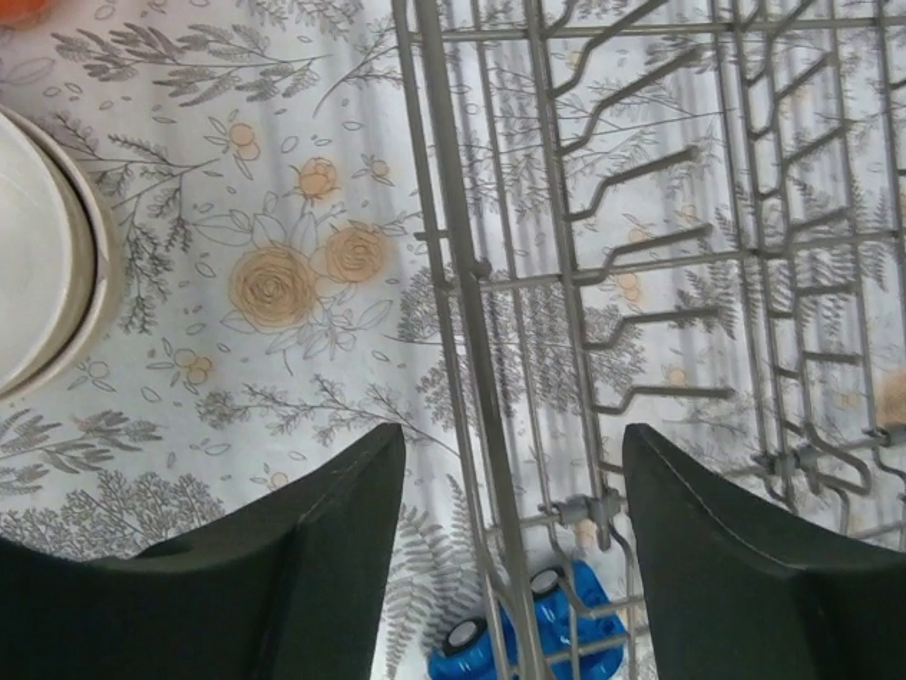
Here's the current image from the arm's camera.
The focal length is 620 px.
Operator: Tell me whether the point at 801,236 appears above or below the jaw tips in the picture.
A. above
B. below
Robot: A. above
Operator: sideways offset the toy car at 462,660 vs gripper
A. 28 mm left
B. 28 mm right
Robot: A. 28 mm left
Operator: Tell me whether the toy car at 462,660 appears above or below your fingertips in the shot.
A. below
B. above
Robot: A. below
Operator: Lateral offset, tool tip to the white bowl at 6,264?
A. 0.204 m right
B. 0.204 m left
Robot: B. 0.204 m left
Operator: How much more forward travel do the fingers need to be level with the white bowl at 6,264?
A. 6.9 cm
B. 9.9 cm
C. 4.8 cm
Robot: B. 9.9 cm
